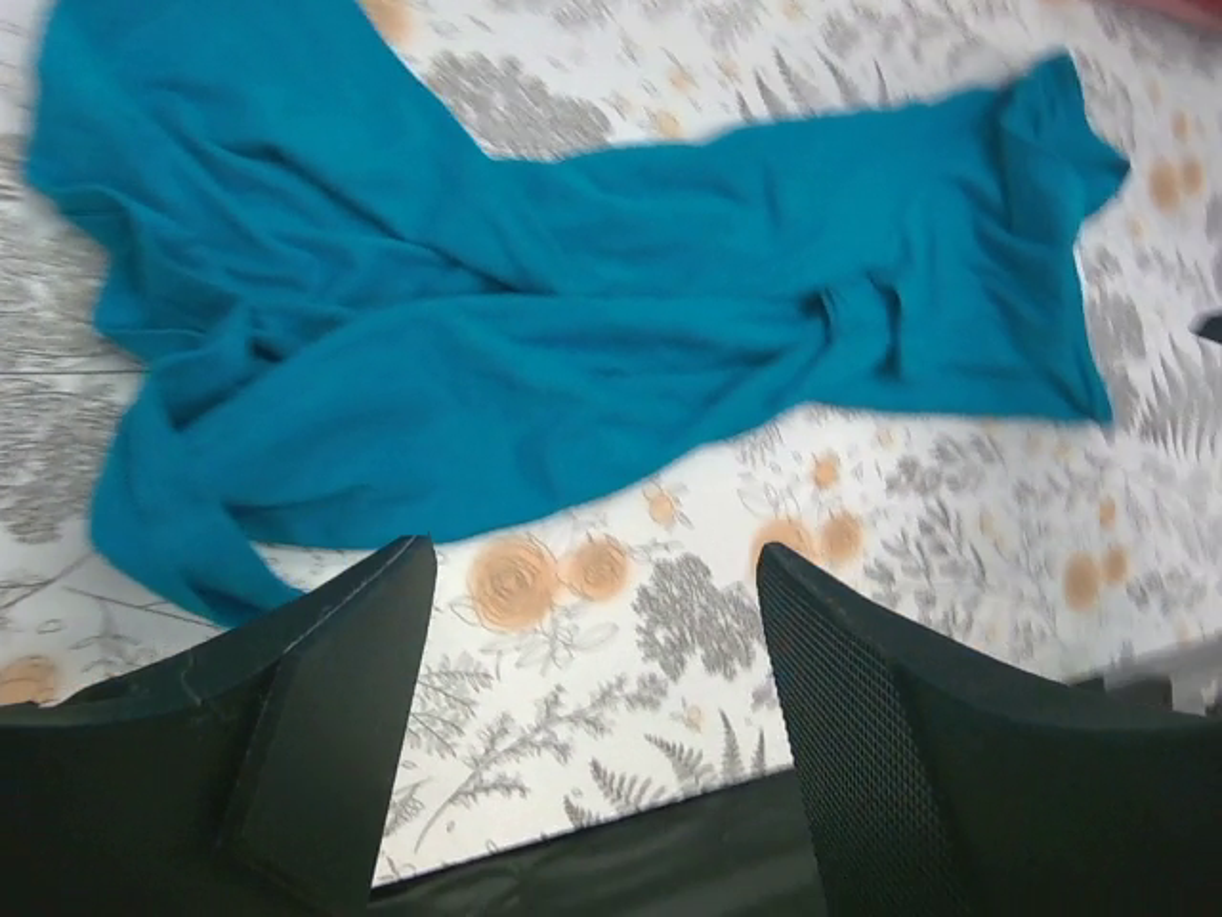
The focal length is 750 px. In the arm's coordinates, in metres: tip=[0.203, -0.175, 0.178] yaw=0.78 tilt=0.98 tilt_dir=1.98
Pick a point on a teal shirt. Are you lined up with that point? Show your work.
Teal shirt: at (401, 333)
Going straight down, the gripper lands at: (402, 515)
Error right in the picture ~ -0.004 m
Error up in the picture ~ 0.067 m
Picture right, in the arm's axes = (cos(yaw), sin(yaw)) = (cos(0.78), sin(0.78)) = (0.711, 0.703)
Picture up, in the arm's axes = (-sin(yaw), cos(yaw)) = (-0.703, 0.711)
Move = error right * picture right + error up * picture up = -0.004 * (0.711, 0.703) + 0.067 * (-0.703, 0.711) = (-0.050, 0.045) m
Goal = tip + move = (0.203, -0.175) + (-0.050, 0.045) = (0.153, -0.130) m
Length of the move = sqrt((-0.050)**2 + 0.045**2) = 0.067 m
Lined up (within 0.02 m)? 0.067 >= 0.02, so no
